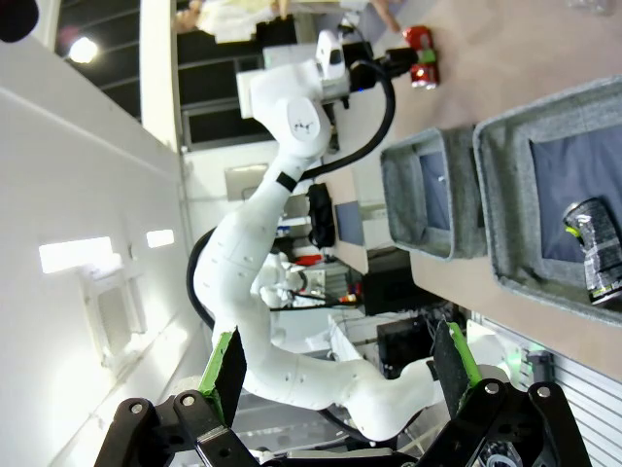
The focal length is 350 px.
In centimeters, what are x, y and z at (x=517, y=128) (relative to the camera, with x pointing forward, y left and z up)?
(40.9, -28.2, 15.3)

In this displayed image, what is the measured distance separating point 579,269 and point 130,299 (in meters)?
3.312

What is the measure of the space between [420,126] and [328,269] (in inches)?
61.34

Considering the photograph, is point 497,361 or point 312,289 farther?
point 312,289

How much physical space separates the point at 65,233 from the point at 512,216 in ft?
8.427

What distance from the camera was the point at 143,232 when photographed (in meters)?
3.625

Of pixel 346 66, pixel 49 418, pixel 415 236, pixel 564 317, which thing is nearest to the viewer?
pixel 564 317

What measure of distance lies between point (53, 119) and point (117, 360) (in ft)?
6.237

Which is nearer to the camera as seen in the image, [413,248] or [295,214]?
[413,248]

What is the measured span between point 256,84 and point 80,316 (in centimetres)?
224.9

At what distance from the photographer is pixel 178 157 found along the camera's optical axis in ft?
17.320

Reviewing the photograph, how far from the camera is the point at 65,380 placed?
1.713m

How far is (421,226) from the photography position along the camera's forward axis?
2.602 ft

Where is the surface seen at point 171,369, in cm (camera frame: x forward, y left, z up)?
(347.0, 146.3, -135.5)

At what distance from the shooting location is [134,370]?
8.789 feet

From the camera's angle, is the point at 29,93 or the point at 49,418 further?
the point at 29,93

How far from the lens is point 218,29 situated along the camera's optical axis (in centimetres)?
295.3

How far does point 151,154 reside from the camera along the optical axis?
4.189 metres

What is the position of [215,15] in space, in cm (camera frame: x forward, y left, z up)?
(275.4, 85.8, 208.8)

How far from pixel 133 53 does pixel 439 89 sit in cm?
615.2

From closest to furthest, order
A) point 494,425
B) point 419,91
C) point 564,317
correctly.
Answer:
point 494,425
point 564,317
point 419,91

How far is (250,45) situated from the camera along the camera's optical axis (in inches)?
210.60

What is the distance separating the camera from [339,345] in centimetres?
252.1
